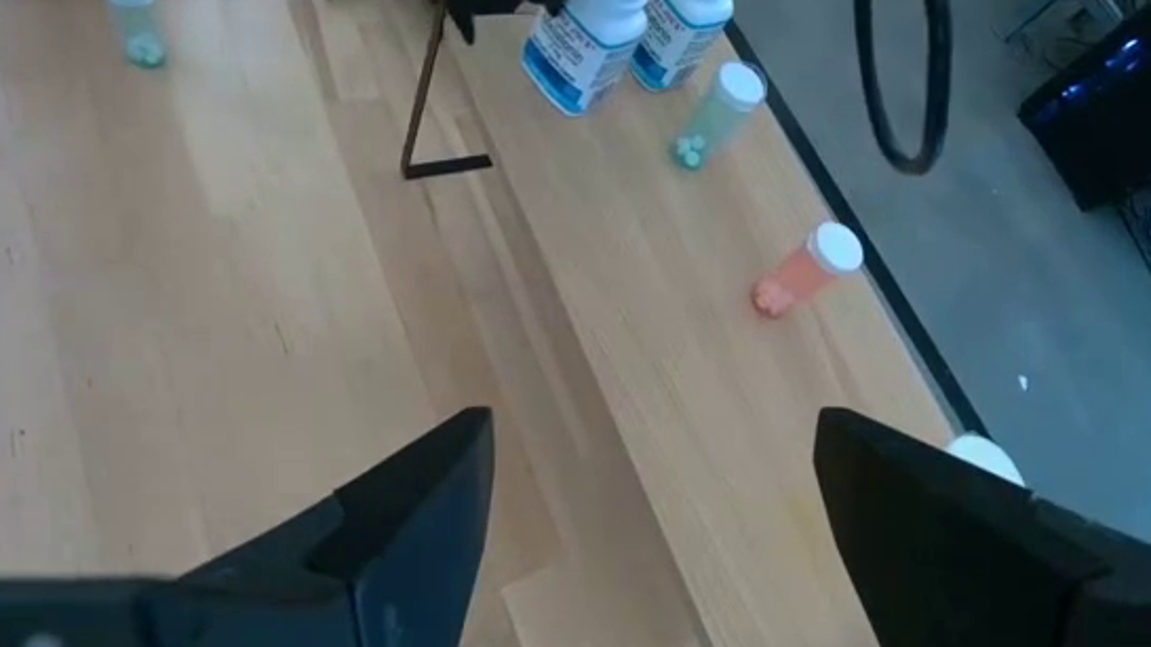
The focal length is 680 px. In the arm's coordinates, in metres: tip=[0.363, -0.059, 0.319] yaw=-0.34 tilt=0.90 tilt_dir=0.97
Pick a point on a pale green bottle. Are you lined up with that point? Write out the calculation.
Pale green bottle: at (711, 110)
Where the gripper would land if it went straight down: (413, 619)
Gap right in the image ~ 0.105 m
Gap up in the image ~ 0.236 m
Image right, in the arm's axes = (cos(yaw), sin(yaw)) = (cos(-0.34), sin(-0.34)) = (0.943, -0.333)
Image up, in the arm's axes = (-sin(yaw), cos(yaw)) = (0.333, 0.943)
Move = gap right * image right + gap up * image up = 0.105 * (0.943, -0.333) + 0.236 * (0.333, 0.943) = (0.178, 0.188) m
Target = tip + move = (0.363, -0.059) + (0.178, 0.188) = (0.541, 0.129) m
Distance to move = sqrt(0.178**2 + 0.188**2) = 0.259 m
Lined up (within 0.02 m)? 0.259 >= 0.02, so no
